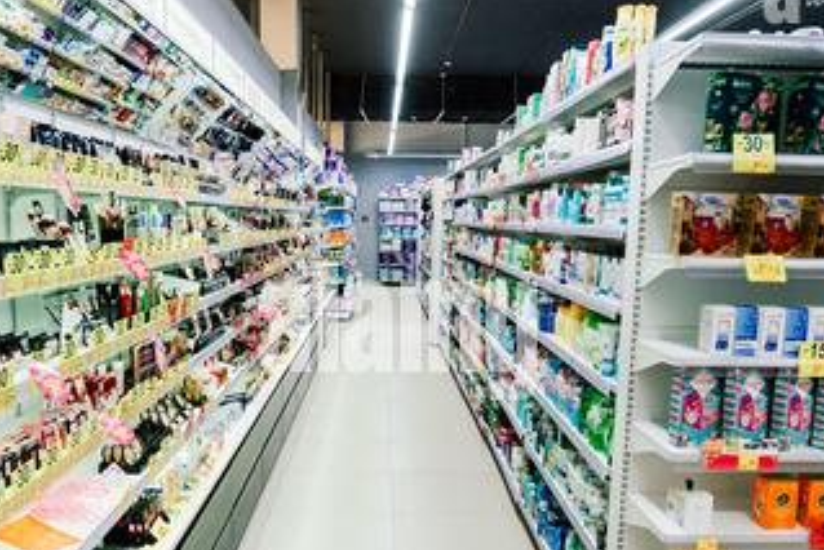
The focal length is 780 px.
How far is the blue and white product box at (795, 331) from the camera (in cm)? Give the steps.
Edge pixels: (796, 306), (793, 357)
Physical size ≈ 16.2 cm
Size in the image = √((796 - 793)² + (357 - 306)²) = 51 px
Distance from the camera = focal length · physical size / size in the image = 780 · 16.2 / 51 = 247.8 cm
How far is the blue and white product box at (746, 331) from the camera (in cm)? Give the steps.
Edge pixels: (748, 304), (744, 356)
Physical size ≈ 16.4 cm
Size in the image = √((748 - 744)² + (356 - 304)²) = 52 px
Distance from the camera = focal length · physical size / size in the image = 780 · 16.4 / 52 = 246.0 cm
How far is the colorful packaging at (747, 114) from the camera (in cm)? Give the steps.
Edge pixels: (727, 71), (727, 152)
Physical size ≈ 24.8 cm
Size in the image = 152 - 71 = 81 px
Distance from the camera = focal length · physical size / size in the image = 780 · 24.8 / 81 = 238.8 cm
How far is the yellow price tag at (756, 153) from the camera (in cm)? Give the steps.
Edge pixels: (731, 153), (776, 153)
Physical size ≈ 13.4 cm
Size in the image = 776 - 731 = 45 px
Distance from the camera = focal length · physical size / size in the image = 780 · 13.4 / 45 = 232.3 cm
